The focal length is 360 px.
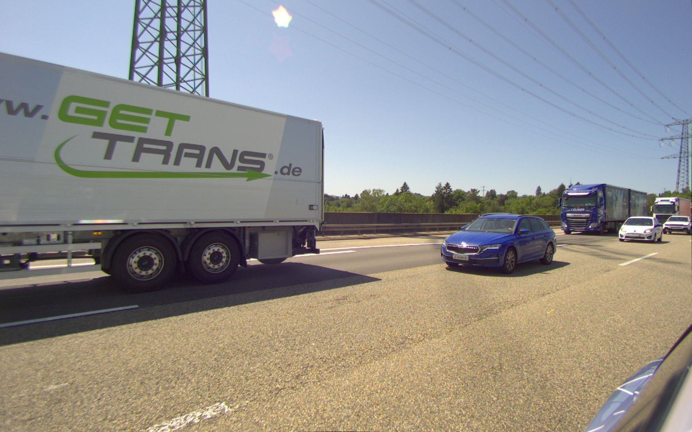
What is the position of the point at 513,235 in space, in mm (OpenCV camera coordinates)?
(4412, 594, 9173)

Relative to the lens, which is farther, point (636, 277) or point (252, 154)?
point (636, 277)

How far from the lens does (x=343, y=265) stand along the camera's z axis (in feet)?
32.6

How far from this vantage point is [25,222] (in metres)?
5.32

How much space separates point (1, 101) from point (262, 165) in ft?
13.8

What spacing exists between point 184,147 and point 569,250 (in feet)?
48.7

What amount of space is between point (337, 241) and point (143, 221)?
12.0 metres

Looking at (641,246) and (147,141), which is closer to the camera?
(147,141)

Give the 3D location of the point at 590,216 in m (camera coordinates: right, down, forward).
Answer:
(18.88, 0.37, 27.07)

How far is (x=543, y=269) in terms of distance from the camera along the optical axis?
31.8 feet

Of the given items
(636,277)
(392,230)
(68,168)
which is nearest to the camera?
(68,168)

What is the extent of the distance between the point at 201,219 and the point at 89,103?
2576 millimetres

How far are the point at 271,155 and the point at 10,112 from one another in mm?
4317

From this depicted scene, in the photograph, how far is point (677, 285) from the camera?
7485mm

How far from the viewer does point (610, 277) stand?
8.46 meters

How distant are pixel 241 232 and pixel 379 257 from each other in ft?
16.8

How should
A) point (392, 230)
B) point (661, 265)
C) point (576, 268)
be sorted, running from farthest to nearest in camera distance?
point (392, 230), point (661, 265), point (576, 268)

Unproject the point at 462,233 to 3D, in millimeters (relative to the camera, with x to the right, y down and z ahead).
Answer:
(3285, 555, 9699)

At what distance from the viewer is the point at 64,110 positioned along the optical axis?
5600 mm

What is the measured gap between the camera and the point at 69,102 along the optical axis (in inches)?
222

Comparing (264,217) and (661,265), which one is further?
(661,265)

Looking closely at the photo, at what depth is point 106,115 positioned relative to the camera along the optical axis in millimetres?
5959

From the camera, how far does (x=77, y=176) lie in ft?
19.1
